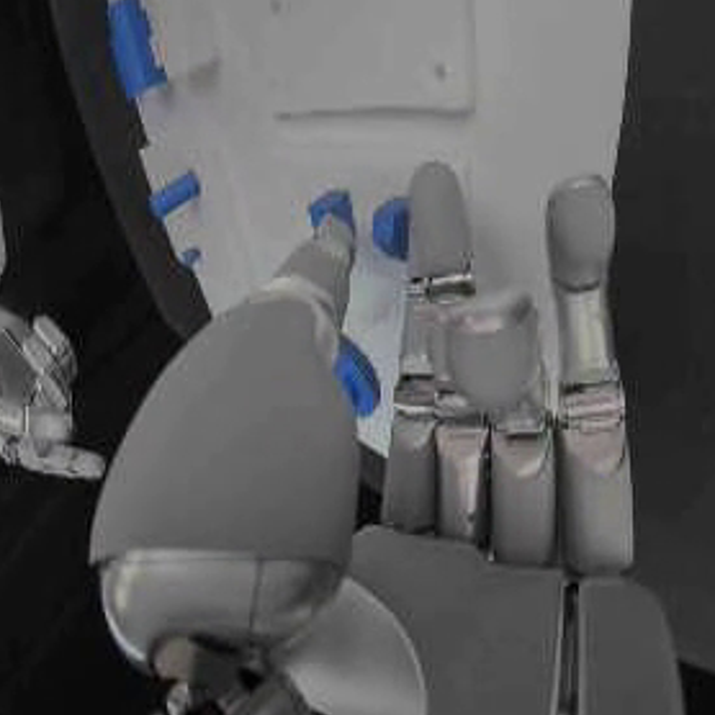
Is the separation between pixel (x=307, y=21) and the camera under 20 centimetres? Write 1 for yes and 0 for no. 1
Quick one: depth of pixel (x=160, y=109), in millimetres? I'd say 246 millimetres.
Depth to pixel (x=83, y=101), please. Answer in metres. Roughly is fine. That's 0.41 metres.
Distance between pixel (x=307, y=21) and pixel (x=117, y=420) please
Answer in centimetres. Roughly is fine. 138 centimetres
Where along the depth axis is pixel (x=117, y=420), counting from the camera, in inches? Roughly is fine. Depth: 45 inches.
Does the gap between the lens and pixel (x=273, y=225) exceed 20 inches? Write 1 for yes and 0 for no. 0
